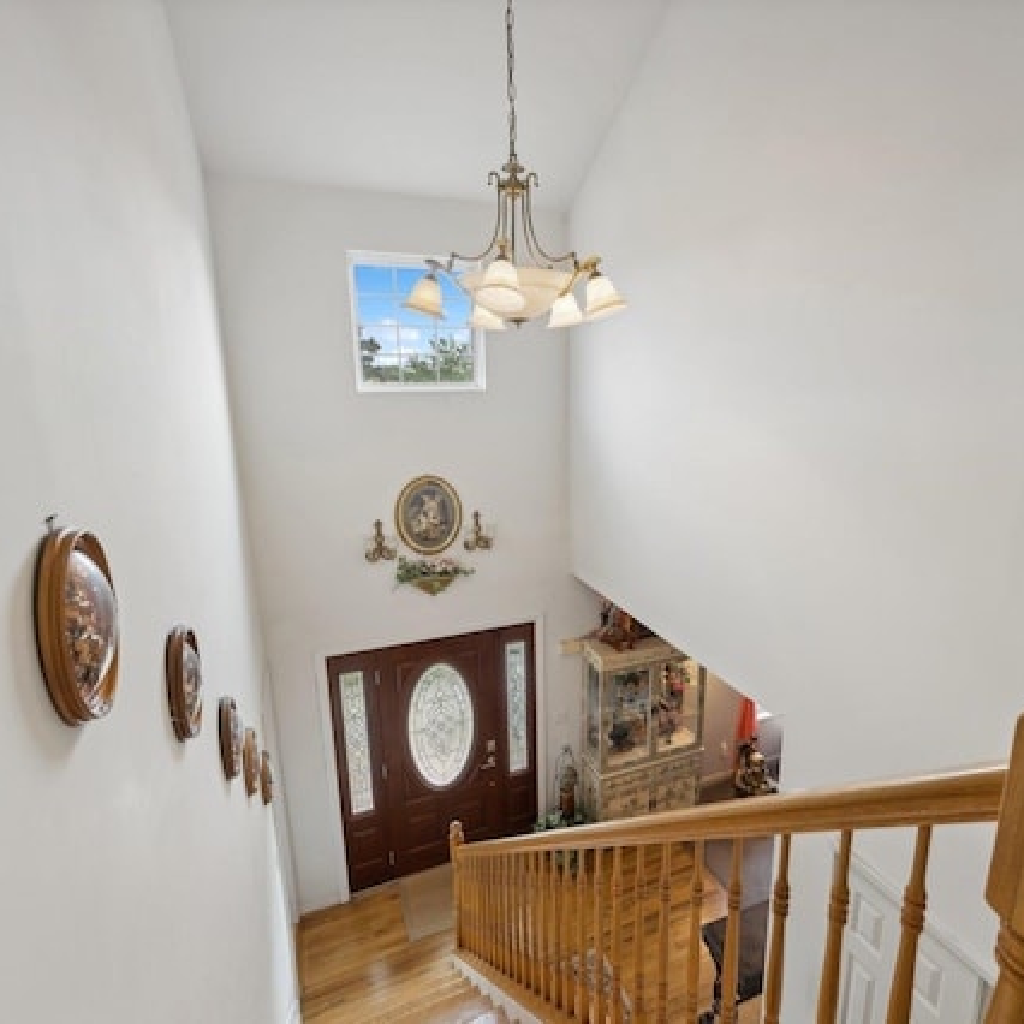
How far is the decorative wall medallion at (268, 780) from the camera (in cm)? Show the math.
Edges: (264, 749), (268, 804)
Physical size ≈ 29.3 cm
Size in the image = √((268 - 264)² + (804 - 749)²) = 55 px
Focal length ≈ 630 px
Depth = focal length · physical size / size in the image = 630 · 29.3 / 55 = 335.6 cm
